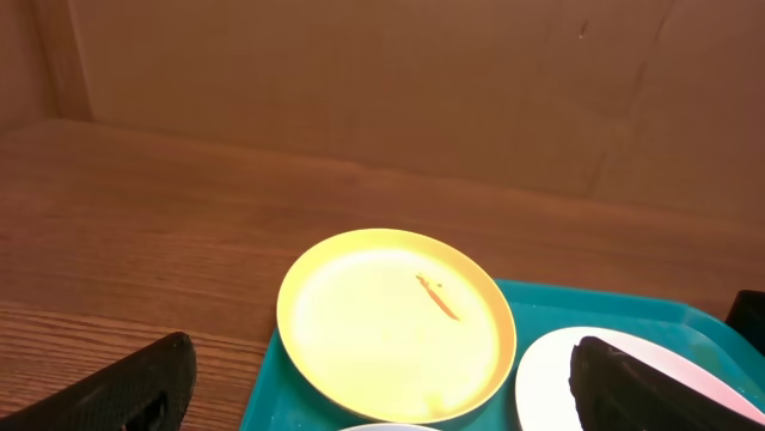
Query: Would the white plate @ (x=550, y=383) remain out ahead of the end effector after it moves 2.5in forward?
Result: Yes.
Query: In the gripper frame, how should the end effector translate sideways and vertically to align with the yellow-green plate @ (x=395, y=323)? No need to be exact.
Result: The alignment correction needed for the yellow-green plate @ (x=395, y=323) in the gripper's frame is 1cm to the right and 14cm down.
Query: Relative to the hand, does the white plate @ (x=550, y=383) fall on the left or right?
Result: Pretty sure it's right.
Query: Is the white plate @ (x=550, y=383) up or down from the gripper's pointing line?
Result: To aim directly at the white plate @ (x=550, y=383), the end effector must shift, in its own frame, down.
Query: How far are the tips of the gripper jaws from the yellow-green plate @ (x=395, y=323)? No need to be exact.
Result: The fingertips are 22cm from the yellow-green plate @ (x=395, y=323).
